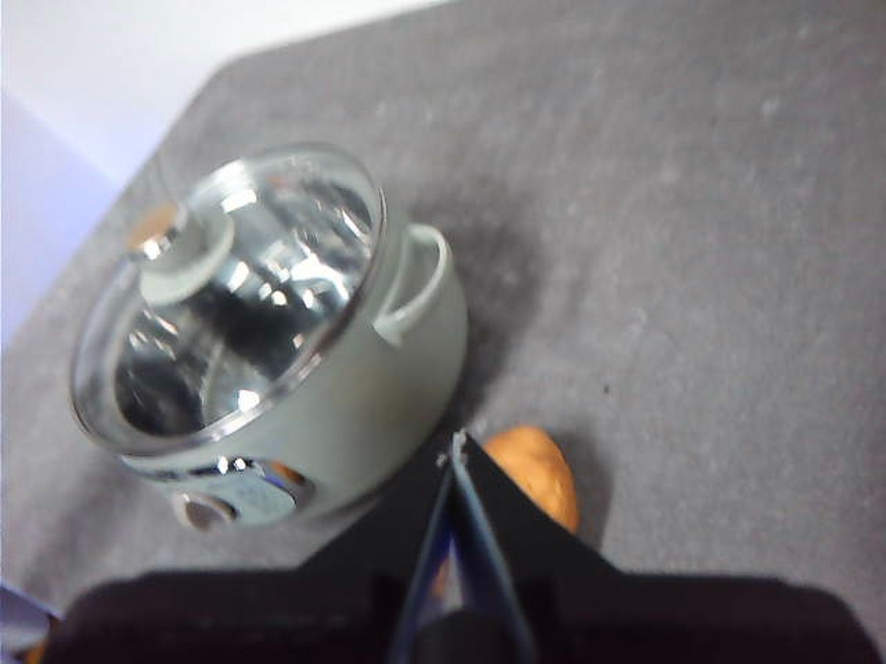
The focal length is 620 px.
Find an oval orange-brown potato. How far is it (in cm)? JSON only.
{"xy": [523, 453], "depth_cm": 34.0}
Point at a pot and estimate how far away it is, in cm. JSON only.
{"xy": [269, 358], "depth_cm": 49.7}
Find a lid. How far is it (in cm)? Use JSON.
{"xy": [238, 280], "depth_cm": 48.3}
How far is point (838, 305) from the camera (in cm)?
36.1
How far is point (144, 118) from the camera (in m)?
1.29
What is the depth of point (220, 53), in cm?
104.7
